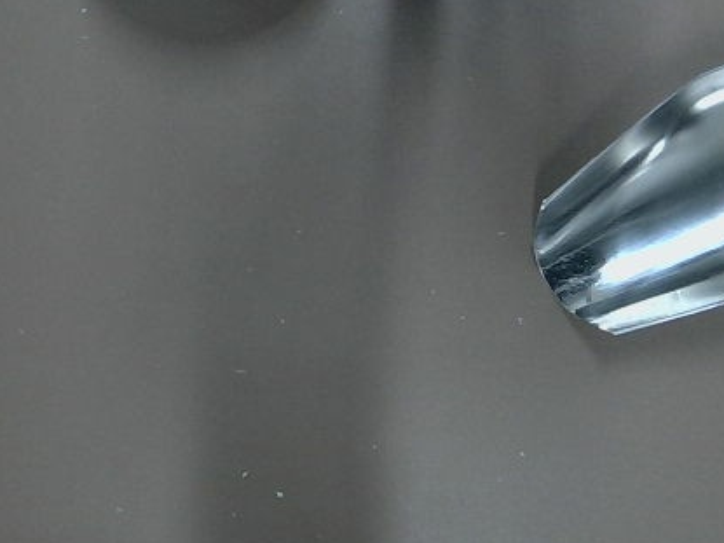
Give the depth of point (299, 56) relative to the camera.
I'd say 0.404 m.

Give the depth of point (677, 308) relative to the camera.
I'd say 0.362 m.

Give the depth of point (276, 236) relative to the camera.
I'd say 0.401 m.

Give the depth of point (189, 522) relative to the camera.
I'd say 0.400 m.

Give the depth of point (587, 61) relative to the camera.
I'd say 0.390 m.

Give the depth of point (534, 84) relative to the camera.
I'd say 0.392 m.

